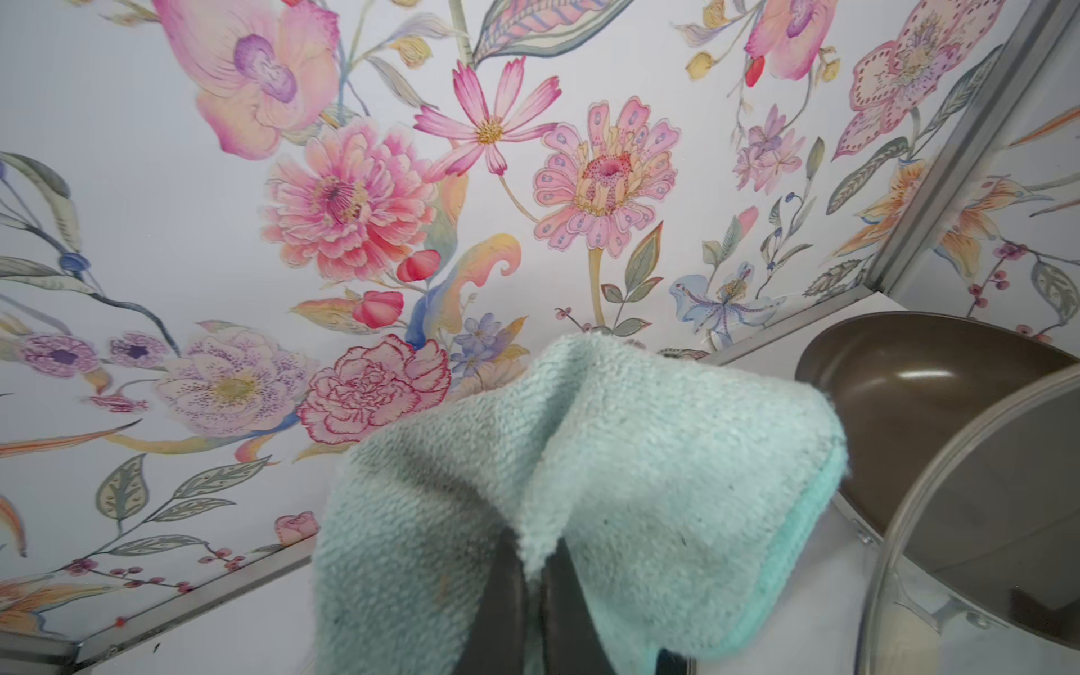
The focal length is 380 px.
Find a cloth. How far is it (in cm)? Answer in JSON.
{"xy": [673, 462], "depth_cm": 9.3}
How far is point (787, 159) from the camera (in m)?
0.41
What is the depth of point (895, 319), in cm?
43.9
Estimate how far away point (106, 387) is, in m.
0.28
